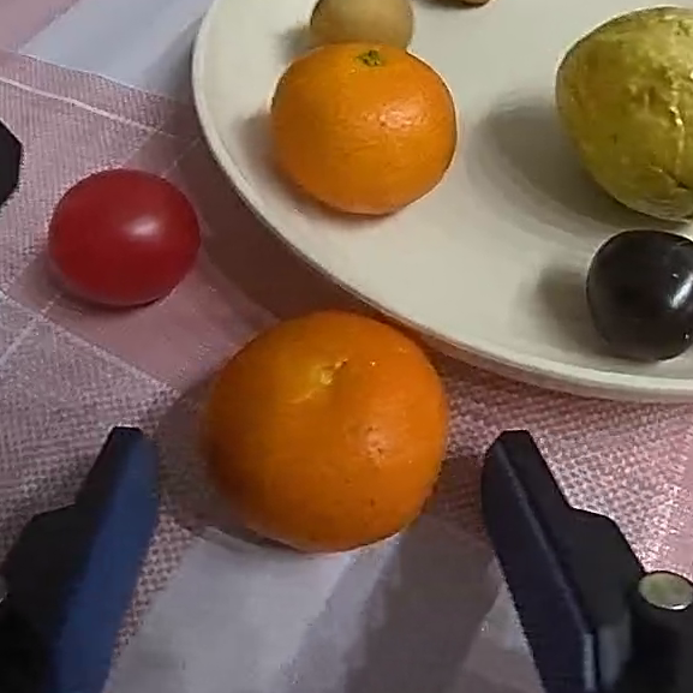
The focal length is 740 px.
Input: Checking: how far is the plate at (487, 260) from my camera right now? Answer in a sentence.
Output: From the lens, the plate at (487, 260) is about 6.2 inches away.
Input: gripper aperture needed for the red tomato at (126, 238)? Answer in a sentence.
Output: For the red tomato at (126, 238), the width is 1.3 inches.
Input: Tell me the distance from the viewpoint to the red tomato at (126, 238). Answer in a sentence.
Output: The depth of the red tomato at (126, 238) is 5.6 inches.
